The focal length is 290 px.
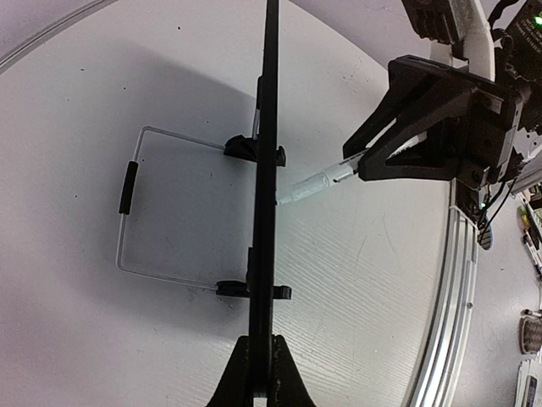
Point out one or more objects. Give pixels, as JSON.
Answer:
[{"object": "wire stand", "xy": [127, 186]}]

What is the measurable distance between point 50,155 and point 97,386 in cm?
23.6

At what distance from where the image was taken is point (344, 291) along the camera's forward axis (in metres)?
0.319

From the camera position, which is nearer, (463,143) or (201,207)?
(463,143)

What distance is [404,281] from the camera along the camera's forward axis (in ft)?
1.178

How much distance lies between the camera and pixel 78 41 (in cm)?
31.3

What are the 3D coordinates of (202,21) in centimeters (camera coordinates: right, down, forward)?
(-10.2, -29.6, 41.4)

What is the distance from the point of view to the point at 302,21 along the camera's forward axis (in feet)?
1.733

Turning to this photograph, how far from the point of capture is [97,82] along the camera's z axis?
30.2 centimetres

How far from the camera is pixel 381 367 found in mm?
296

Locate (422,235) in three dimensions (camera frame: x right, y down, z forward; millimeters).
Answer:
(251, 58, 409)

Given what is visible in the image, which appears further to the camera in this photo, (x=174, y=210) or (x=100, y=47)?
(x=100, y=47)

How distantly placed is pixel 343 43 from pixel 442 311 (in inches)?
21.71

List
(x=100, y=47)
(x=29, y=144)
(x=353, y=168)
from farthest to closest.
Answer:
(x=100, y=47) → (x=29, y=144) → (x=353, y=168)

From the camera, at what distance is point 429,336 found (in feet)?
1.110

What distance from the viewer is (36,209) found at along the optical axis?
0.740 ft

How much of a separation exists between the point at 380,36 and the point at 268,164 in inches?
25.06

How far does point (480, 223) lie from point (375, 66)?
16.00 inches
